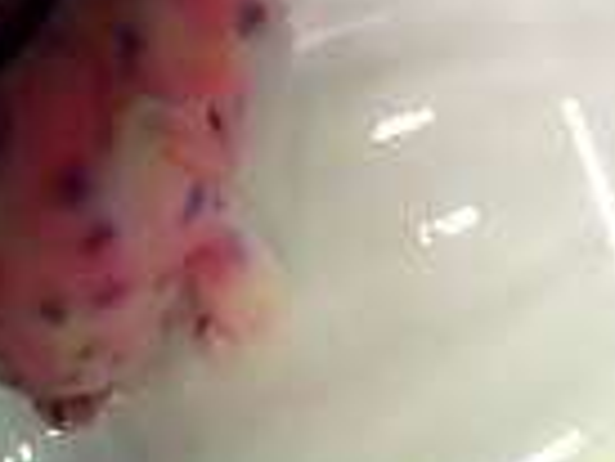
Question: Check: pixel [585, 311] nearer than 0.1m to camera?
Options: Yes | No
Answer: Yes

Question: How far away from the viewer does pixel [608, 334] sit?
Options: 0.01m | 0.06m | 0.03m | 0.12m
Answer: 0.06m

Question: Pixel [343, 33] or pixel [505, 396], farther from camera?
Options: pixel [343, 33] | pixel [505, 396]
Answer: pixel [343, 33]

Question: Give me the depth of pixel [576, 450].
Options: 0.14m | 0.09m | 0.06m
Answer: 0.06m

